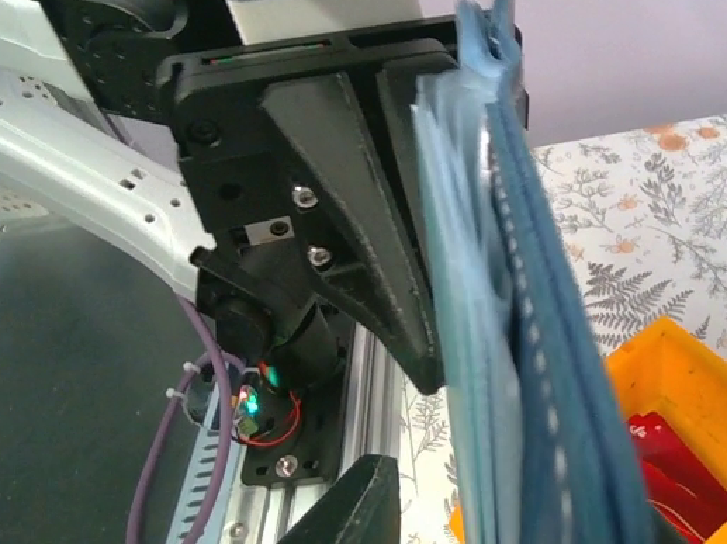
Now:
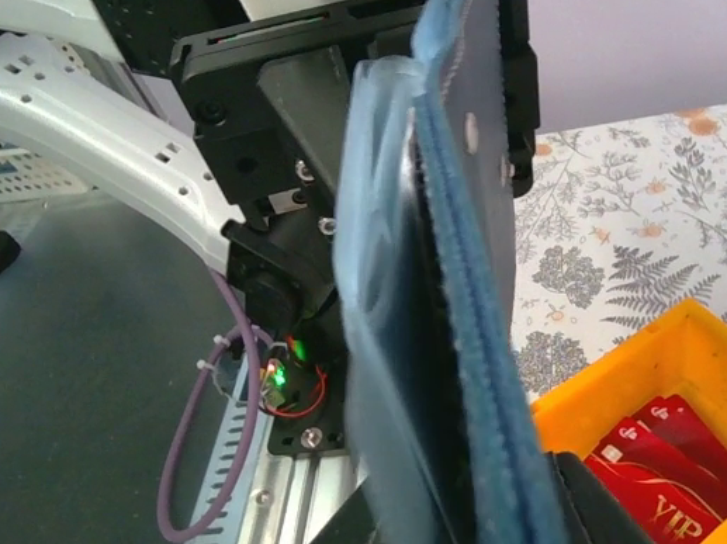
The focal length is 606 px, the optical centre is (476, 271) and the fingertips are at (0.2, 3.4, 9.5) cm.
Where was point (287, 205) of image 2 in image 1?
[264, 236]
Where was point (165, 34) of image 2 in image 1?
[137, 77]
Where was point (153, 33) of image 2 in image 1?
[125, 76]
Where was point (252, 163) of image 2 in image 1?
[236, 190]
